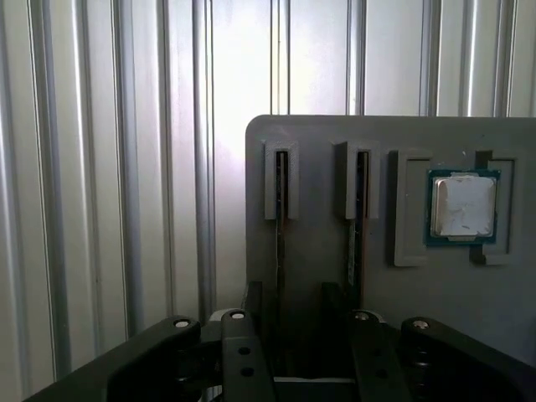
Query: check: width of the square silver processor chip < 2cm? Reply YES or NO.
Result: NO
